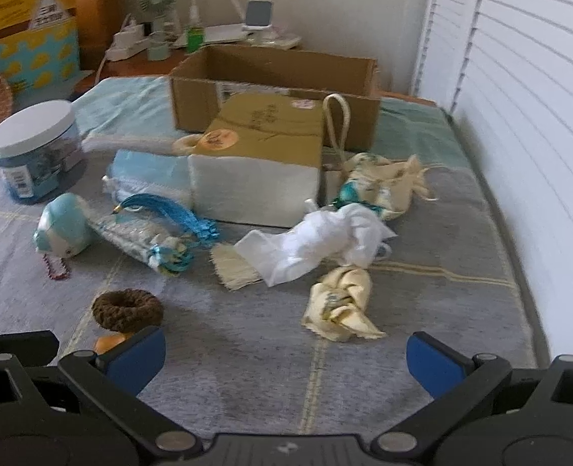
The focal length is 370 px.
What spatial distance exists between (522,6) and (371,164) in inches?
10.76

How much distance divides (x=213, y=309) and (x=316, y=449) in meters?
0.189

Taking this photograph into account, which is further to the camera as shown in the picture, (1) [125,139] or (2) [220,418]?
(1) [125,139]

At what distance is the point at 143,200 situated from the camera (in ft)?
0.919

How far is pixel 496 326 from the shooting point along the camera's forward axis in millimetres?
227

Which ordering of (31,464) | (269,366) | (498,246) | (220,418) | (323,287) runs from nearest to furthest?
(31,464)
(220,418)
(269,366)
(323,287)
(498,246)

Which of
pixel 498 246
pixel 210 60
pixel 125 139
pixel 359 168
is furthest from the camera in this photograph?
pixel 210 60

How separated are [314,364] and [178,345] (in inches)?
3.23

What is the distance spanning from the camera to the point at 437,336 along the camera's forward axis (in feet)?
0.728

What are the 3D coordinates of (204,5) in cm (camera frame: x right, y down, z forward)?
(-23.7, -66.5, 93.7)

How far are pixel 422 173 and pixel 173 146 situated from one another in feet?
0.850

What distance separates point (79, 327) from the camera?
0.218 meters

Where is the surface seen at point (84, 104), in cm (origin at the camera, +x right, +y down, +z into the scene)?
(-30.8, -19.9, 49.3)

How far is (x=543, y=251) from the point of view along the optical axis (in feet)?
0.846

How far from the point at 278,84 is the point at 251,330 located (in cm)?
36.8

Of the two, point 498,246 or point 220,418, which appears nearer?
point 220,418

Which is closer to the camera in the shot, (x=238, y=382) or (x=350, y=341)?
(x=238, y=382)

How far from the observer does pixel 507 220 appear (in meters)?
0.329

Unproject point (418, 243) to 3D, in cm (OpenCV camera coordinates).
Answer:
(10.3, 0.8, 28.3)

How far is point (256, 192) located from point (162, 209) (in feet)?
0.247

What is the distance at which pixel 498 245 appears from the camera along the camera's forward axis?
0.293 m

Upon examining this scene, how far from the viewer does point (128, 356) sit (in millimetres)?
98

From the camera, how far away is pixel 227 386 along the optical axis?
195mm
